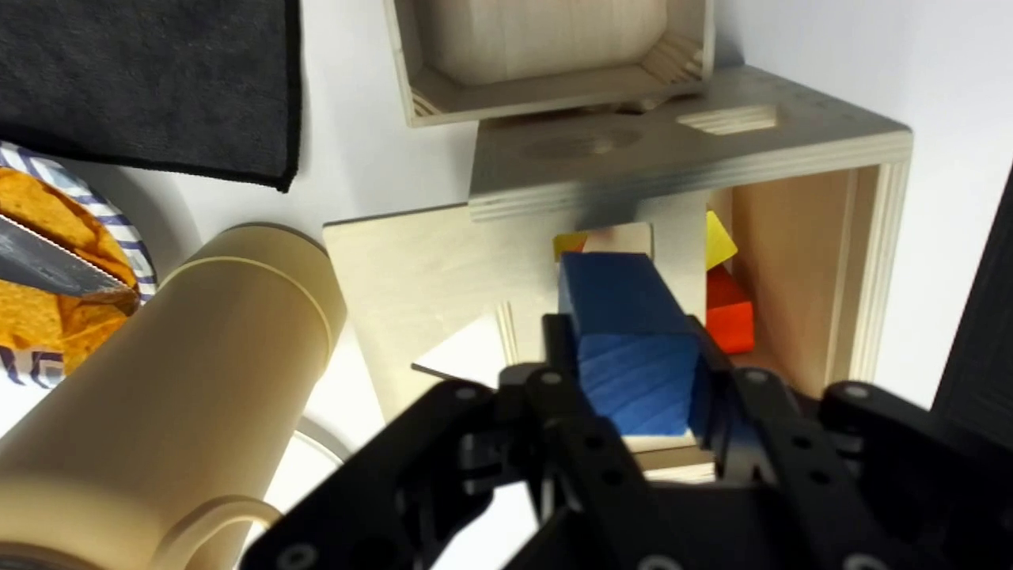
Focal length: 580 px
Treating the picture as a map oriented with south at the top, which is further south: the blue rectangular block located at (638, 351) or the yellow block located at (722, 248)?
the yellow block
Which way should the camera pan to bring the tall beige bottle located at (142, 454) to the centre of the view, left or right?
left
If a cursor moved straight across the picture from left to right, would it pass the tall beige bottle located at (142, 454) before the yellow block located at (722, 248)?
yes
